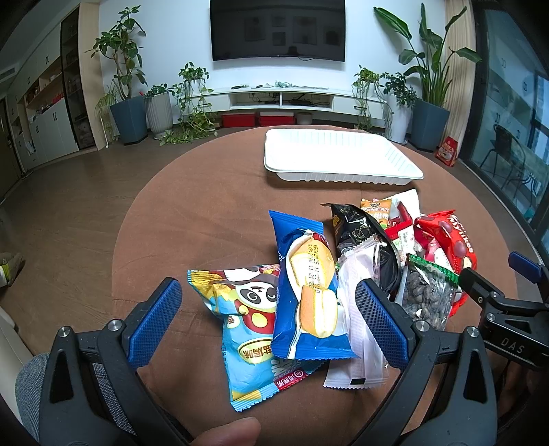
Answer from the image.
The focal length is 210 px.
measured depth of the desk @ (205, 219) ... 28 centimeters
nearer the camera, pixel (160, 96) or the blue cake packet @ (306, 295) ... the blue cake packet @ (306, 295)
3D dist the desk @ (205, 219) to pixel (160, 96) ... 226 centimeters
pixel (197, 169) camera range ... 40 centimeters
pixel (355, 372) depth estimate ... 11 centimeters
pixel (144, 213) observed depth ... 29 centimeters
